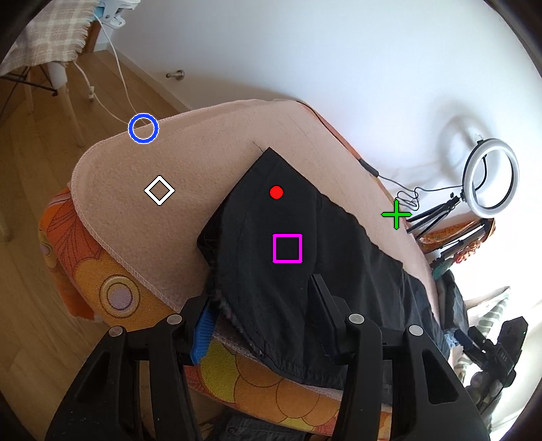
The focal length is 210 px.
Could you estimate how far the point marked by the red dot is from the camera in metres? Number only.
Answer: 0.204
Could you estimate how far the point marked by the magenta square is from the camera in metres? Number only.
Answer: 0.172
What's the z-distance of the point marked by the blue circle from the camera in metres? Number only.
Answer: 0.152
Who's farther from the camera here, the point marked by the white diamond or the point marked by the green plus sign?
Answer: point marked by the green plus sign
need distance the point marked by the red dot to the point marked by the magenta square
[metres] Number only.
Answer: 0.061
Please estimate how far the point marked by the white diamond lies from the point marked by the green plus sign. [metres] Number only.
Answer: 0.575
